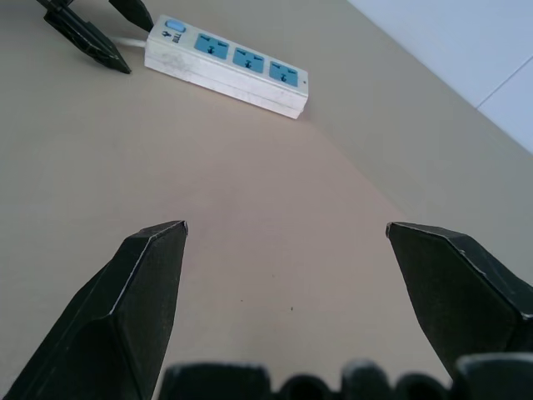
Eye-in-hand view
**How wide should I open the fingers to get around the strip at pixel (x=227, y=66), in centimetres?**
5.8 centimetres

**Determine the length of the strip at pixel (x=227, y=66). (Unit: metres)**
0.167 metres

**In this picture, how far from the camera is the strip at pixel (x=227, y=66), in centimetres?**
32.5 centimetres

